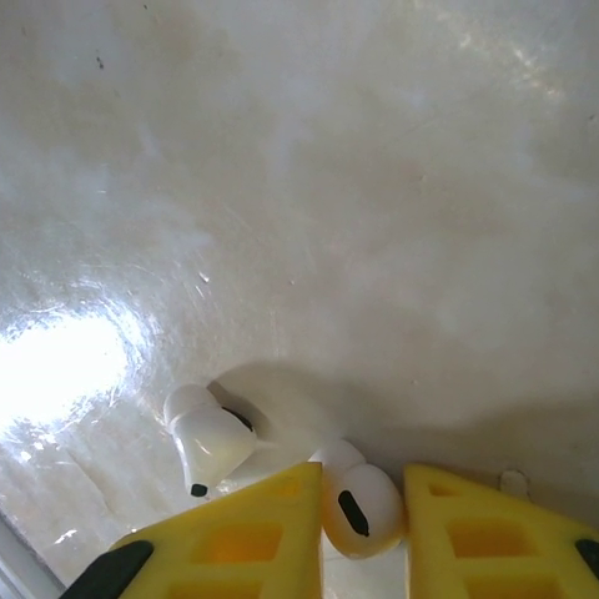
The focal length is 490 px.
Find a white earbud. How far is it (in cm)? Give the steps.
Position in the image: (215, 439)
Edge pixels: (167, 399), (232, 471)
Apparent size = √((232 - 167)² + (471 - 399)²) = 97 px
Physical size ≈ 2.2 cm
Distance = focal length × physical size / apparent size = 490 × 2.2 / 97 = 11.1 cm
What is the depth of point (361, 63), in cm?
7.2
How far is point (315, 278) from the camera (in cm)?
8.9
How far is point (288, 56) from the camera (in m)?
0.078
